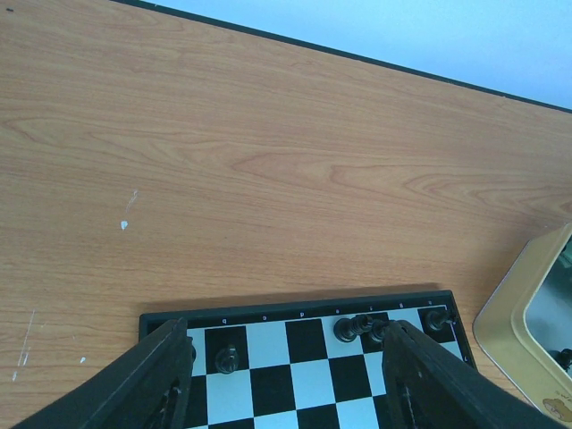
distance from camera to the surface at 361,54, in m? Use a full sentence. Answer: The z-distance from the camera to the surface at 361,54 is 0.525 meters.
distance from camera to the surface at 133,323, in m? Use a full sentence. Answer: The z-distance from the camera to the surface at 133,323 is 0.265 meters.
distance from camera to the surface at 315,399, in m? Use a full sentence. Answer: The z-distance from the camera to the surface at 315,399 is 0.260 meters.
